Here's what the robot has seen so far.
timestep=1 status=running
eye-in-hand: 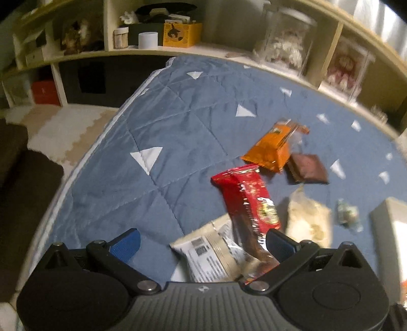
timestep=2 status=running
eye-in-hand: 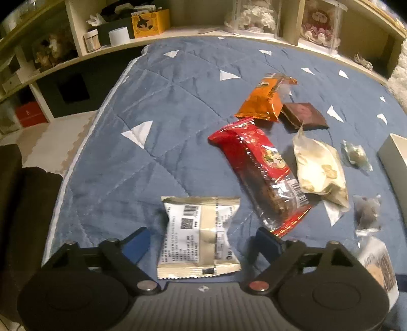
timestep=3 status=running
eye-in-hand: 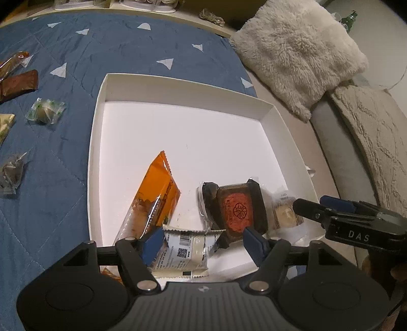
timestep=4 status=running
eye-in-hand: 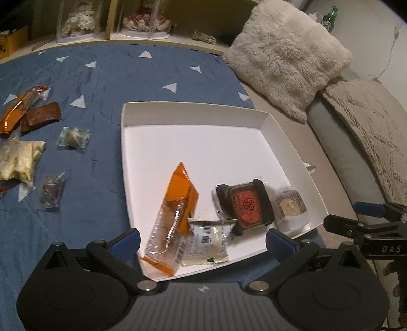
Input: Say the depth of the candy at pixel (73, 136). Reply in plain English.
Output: Relative to the camera, the candy at pixel (73, 136) sits at a depth of 24 cm.
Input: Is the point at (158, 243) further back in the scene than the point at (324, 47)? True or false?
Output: False
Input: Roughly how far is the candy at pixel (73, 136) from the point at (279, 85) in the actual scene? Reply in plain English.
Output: The 3D distance between the candy at pixel (73, 136) and the point at (279, 85) comes to 56 cm.
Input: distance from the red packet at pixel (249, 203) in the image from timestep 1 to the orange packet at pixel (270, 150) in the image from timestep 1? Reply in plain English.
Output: The distance separating the red packet at pixel (249, 203) in the image from timestep 1 and the orange packet at pixel (270, 150) in the image from timestep 1 is roughly 9 cm.
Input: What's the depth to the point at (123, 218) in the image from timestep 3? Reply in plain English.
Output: The range from the camera to the point at (123, 218) in the image from timestep 3 is 19 cm.
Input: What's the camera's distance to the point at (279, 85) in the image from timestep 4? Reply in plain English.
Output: Relative to the camera, the point at (279, 85) in the image from timestep 4 sits at a depth of 50 cm.
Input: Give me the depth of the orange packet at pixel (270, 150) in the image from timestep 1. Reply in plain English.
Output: The photo places the orange packet at pixel (270, 150) in the image from timestep 1 at a depth of 23 cm.
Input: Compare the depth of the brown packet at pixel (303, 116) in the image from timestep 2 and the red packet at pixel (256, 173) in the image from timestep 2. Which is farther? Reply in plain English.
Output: Between the brown packet at pixel (303, 116) in the image from timestep 2 and the red packet at pixel (256, 173) in the image from timestep 2, the object deeper in the scene is the brown packet.
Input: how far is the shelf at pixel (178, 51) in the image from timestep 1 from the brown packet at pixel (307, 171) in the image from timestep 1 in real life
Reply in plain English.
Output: The actual distance between the brown packet at pixel (307, 171) in the image from timestep 1 and the shelf at pixel (178, 51) in the image from timestep 1 is close to 51 cm.
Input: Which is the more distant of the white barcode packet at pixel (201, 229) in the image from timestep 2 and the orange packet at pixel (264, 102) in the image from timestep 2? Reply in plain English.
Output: When the white barcode packet at pixel (201, 229) in the image from timestep 2 and the orange packet at pixel (264, 102) in the image from timestep 2 are compared by camera distance, the farther is the orange packet.
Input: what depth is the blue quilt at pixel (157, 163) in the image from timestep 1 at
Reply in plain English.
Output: The blue quilt at pixel (157, 163) in the image from timestep 1 appears at a camera distance of 22 cm.
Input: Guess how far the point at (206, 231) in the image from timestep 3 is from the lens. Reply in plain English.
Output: The photo places the point at (206, 231) in the image from timestep 3 at a depth of 18 cm.
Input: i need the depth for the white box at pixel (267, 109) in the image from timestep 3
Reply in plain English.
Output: From the lens, the white box at pixel (267, 109) in the image from timestep 3 is about 35 cm away.
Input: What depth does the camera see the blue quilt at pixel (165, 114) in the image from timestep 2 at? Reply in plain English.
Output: Looking through the camera, the blue quilt at pixel (165, 114) in the image from timestep 2 is about 23 cm away.
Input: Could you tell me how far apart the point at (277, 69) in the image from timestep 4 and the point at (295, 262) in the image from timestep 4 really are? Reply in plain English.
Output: The point at (277, 69) in the image from timestep 4 and the point at (295, 262) in the image from timestep 4 sit about 58 cm from each other.
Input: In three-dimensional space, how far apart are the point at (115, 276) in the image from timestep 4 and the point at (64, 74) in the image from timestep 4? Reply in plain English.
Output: The segment joining the point at (115, 276) in the image from timestep 4 and the point at (64, 74) in the image from timestep 4 has a length of 48 cm.
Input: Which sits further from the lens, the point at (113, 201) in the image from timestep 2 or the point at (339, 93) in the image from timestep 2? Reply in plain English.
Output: Looking at the point at (339, 93) in the image from timestep 2 and the point at (113, 201) in the image from timestep 2, the one further back is the point at (339, 93) in the image from timestep 2.
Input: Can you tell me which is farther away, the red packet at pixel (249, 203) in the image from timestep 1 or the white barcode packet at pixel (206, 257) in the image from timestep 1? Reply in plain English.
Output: Between the red packet at pixel (249, 203) in the image from timestep 1 and the white barcode packet at pixel (206, 257) in the image from timestep 1, the object deeper in the scene is the red packet.
